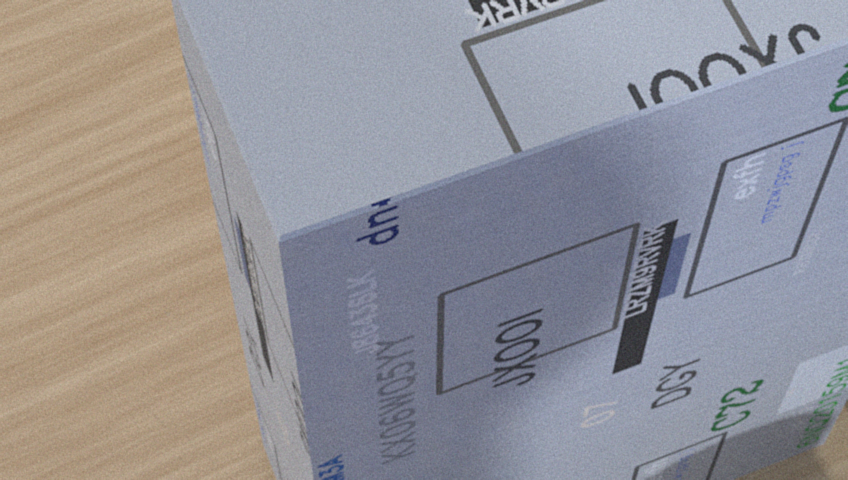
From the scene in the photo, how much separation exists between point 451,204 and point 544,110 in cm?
2.3

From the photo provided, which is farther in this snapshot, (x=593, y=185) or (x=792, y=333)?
(x=792, y=333)

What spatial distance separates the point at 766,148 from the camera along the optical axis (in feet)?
1.165

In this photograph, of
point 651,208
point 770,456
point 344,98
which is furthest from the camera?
point 770,456

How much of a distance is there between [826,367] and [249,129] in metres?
0.222

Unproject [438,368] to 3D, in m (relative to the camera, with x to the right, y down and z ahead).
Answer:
(0.003, 0.027, 0.385)

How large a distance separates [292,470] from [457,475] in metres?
0.046

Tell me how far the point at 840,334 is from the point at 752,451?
0.230ft

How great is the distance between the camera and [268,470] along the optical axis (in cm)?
54.6

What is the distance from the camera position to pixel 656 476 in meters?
0.511

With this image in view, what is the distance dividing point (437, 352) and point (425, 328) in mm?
14

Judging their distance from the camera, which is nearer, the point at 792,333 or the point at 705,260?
the point at 705,260

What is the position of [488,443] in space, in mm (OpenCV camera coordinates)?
(15, 49, 436)

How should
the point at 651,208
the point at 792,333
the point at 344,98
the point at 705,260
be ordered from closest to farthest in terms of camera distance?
1. the point at 344,98
2. the point at 651,208
3. the point at 705,260
4. the point at 792,333

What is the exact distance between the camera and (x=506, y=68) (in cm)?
32.7

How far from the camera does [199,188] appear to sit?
1.941ft

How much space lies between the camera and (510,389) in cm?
41.1

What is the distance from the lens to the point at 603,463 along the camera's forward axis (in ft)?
1.584

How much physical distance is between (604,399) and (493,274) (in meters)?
0.096

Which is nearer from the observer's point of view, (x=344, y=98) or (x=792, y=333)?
(x=344, y=98)

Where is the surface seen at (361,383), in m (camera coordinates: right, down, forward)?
(-0.013, 0.030, 0.376)

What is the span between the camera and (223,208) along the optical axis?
1.299 ft

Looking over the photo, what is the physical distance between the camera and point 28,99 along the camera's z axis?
0.608 meters
